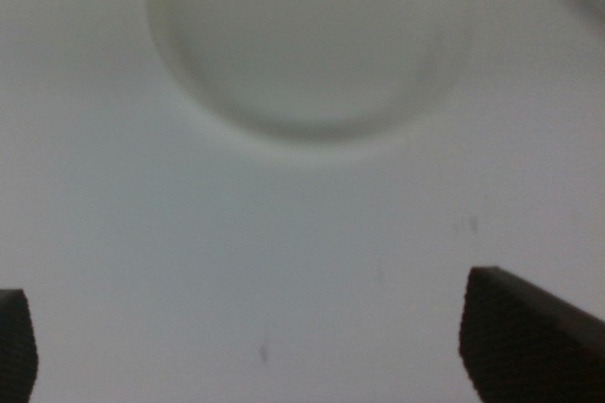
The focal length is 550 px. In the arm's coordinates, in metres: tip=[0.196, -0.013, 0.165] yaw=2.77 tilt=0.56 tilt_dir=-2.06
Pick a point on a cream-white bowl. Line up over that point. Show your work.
Cream-white bowl: pixel (306, 46)
Going straight down, the gripper lands at: (216, 300)
Error right in the picture ~ 0.056 m
Error up in the picture ~ 0.135 m
Picture right, in the arm's axes = (cos(yaw), sin(yaw)) = (cos(2.77), sin(2.77)) = (-0.932, 0.363)
Picture up, in the arm's axes = (-sin(yaw), cos(yaw)) = (-0.363, -0.932)
Move = error right * picture right + error up * picture up = 0.056 * (-0.932, 0.363) + 0.135 * (-0.363, -0.932) = (-0.101, -0.105) m
Target = tip + move = (0.196, -0.013) + (-0.101, -0.105) = (0.095, -0.118) m
Distance to move = sqrt((-0.101)**2 + (-0.105)**2) = 0.146 m
Lined up before the move (within 0.02 m)? 0.146 >= 0.02, so no
